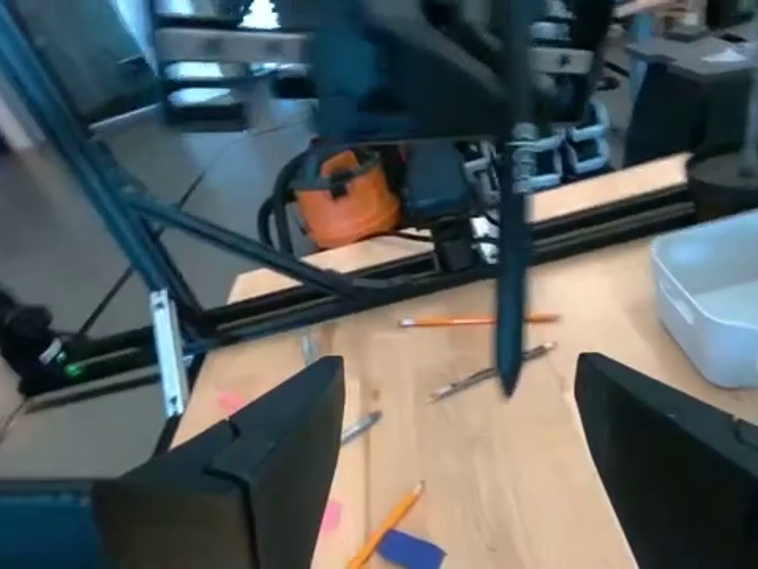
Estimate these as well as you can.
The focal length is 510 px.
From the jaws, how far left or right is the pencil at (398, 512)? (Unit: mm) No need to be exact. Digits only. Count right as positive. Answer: -20
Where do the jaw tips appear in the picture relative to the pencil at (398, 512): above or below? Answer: above
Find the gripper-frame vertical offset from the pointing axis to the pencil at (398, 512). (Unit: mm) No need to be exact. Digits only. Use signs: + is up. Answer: -264
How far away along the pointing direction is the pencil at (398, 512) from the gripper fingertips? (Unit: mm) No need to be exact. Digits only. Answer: 230
